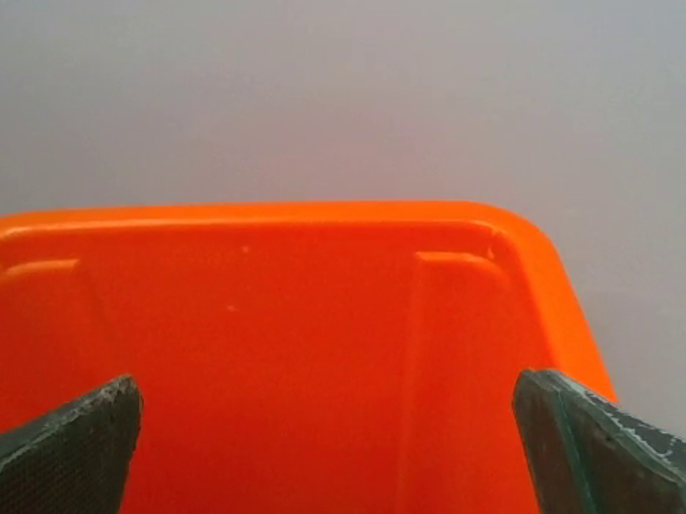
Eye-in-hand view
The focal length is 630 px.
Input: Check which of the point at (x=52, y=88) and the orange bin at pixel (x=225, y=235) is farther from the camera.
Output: the point at (x=52, y=88)
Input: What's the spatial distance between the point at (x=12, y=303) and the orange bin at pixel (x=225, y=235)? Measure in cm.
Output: 11.6 centimetres
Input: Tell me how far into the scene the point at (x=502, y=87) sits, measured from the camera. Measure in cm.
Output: 39.6 centimetres
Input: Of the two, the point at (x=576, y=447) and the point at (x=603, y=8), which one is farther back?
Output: the point at (x=603, y=8)
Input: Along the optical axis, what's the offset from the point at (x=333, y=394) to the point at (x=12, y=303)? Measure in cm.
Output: -5.0 centimetres
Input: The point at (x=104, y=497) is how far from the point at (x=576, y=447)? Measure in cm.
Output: 9.1 centimetres
